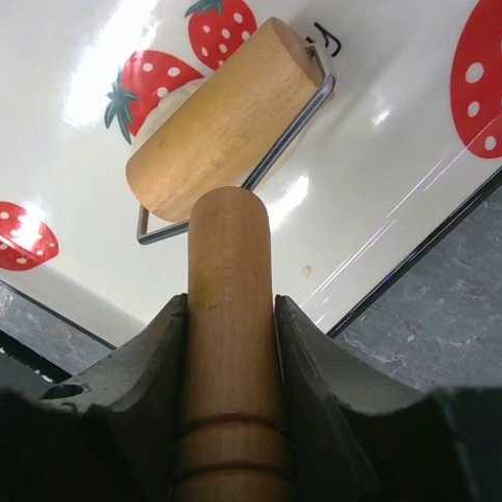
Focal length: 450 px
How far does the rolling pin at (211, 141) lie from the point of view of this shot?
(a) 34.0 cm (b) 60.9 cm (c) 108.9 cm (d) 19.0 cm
(d) 19.0 cm
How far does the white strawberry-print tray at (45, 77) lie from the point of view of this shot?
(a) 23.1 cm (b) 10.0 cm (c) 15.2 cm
(a) 23.1 cm
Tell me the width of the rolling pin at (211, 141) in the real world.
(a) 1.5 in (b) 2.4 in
(a) 1.5 in
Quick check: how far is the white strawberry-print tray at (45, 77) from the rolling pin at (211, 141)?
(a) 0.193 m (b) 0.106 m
(b) 0.106 m
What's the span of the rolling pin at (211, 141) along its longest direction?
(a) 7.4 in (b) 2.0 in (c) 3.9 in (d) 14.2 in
(c) 3.9 in
